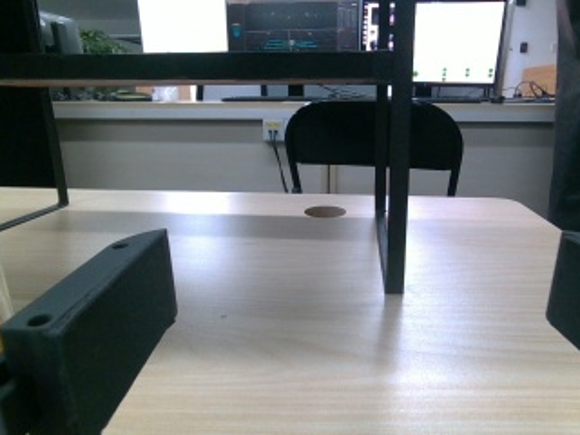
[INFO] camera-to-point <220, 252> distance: 0.34 meters.
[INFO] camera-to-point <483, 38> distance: 1.62 meters.
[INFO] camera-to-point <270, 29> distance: 1.83 meters.
